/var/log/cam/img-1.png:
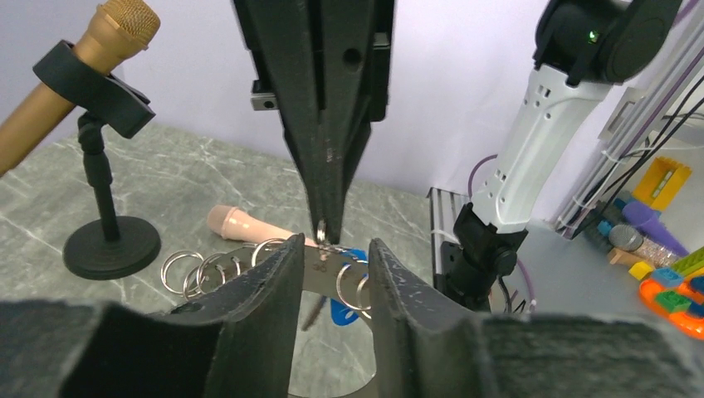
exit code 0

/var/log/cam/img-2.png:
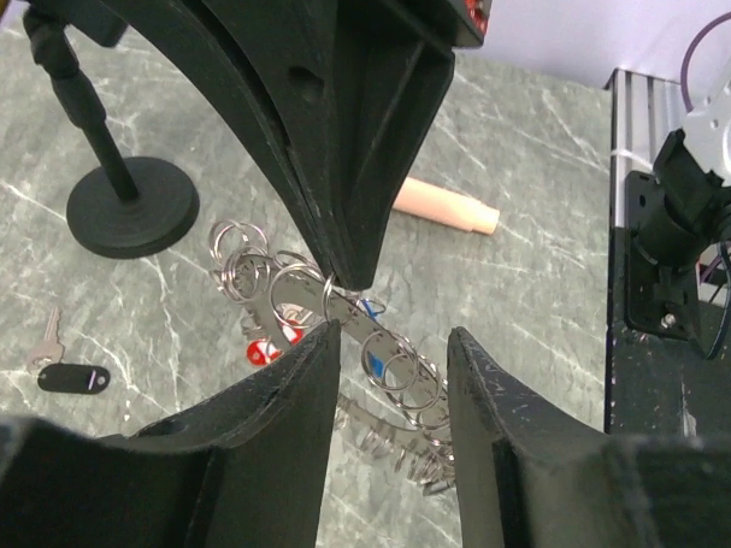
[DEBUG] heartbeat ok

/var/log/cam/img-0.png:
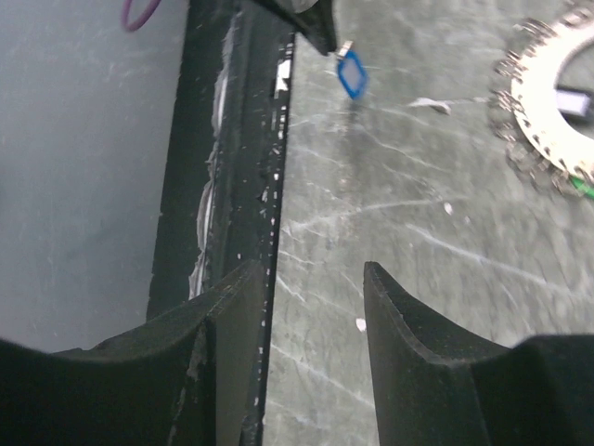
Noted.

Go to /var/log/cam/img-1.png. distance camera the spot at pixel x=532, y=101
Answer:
approximately 380mm
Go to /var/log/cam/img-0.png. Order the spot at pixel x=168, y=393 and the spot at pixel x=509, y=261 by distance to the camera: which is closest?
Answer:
the spot at pixel x=168, y=393
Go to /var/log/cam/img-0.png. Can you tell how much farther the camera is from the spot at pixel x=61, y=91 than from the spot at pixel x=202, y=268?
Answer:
approximately 116mm
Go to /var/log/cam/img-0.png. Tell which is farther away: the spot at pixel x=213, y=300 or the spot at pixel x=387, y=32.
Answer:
the spot at pixel x=387, y=32
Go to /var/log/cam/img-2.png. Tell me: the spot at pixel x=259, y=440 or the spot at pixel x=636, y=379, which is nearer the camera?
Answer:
the spot at pixel x=259, y=440
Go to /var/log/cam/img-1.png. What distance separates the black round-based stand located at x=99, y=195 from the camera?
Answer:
approximately 421mm
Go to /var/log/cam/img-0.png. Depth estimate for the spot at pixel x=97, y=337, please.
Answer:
approximately 379mm
